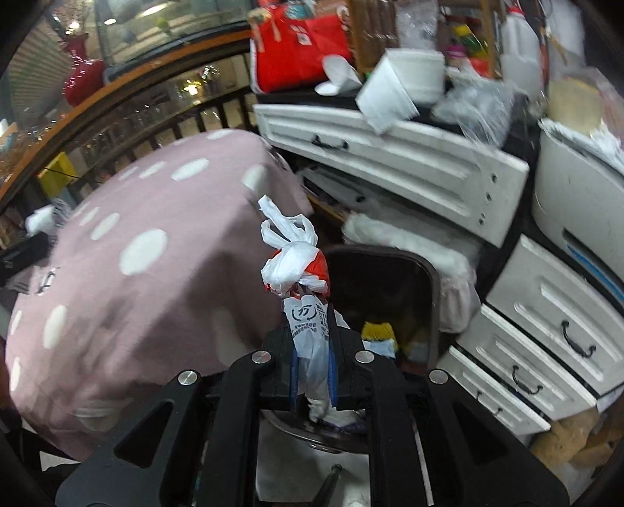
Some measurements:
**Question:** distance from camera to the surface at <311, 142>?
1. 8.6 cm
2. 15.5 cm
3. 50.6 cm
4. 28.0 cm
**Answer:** 3. 50.6 cm

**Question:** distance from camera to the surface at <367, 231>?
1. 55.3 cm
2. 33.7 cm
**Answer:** 1. 55.3 cm

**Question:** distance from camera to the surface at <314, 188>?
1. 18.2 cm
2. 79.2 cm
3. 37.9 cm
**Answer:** 2. 79.2 cm

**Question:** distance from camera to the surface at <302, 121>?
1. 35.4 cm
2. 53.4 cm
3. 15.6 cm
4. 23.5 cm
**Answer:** 2. 53.4 cm

